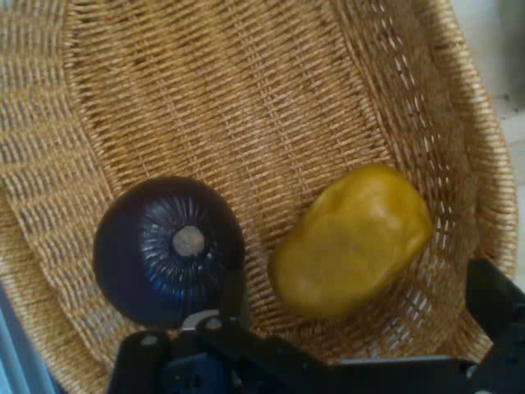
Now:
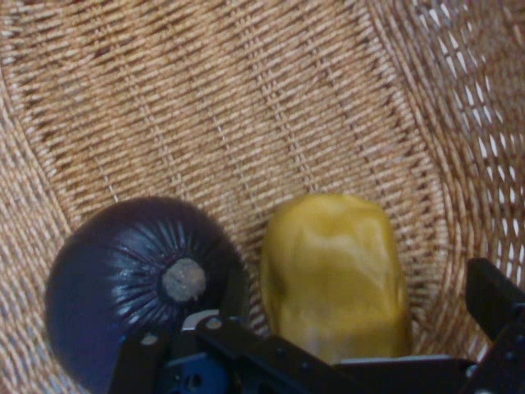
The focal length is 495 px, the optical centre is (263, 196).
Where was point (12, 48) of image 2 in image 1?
[72, 56]
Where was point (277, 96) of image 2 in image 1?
[271, 99]
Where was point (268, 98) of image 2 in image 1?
[265, 100]
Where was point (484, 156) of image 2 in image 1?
[427, 151]
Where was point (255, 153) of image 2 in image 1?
[254, 142]
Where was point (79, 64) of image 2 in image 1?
[123, 69]
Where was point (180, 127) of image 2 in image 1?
[197, 121]
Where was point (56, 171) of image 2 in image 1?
[103, 151]
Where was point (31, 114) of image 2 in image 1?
[85, 107]
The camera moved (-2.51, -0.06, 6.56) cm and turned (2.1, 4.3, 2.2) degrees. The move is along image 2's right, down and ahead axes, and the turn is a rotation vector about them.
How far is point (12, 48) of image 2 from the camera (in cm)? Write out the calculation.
Match in image 1: (72, 56)
Lens distortion: small
Corrected for the turn = (72, 56) rotated by (-2.1, -4.3, -2.2) degrees = (25, 79)
Disparity in y = 79 − 48 = 31 px
Pixels from centre = 79 − 196 = -117 px
Depth = (focal length × move down − pixels from centre × move ahead) ÷ disparity = (495 × (-0.06) − (-117) × 6.56) ÷ 31 = (-29.7 − (-767.52)) ÷ 31 = 737.82 ÷ 31 = 23.8 cm
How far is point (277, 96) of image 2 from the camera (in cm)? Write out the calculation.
Match in image 1: (271, 99)
Lens distortion: small
Corrected for the turn = (271, 99) rotated by (-2.1, -4.3, -2.2) degrees = (231, 118)
Disparity in x = 231 − 277 = -46 px
Pixels from centre = 231 − 263 = -32 px
Depth = (focal length × move right − pixels from centre × move ahead) ÷ disparity = (495 × (-2.51) − (-32) × 6.56) ÷ (-46) = (-1242.45 − (-209.92)) ÷ (-46) = -1032.53 ÷ (-46) = 22.4 cm
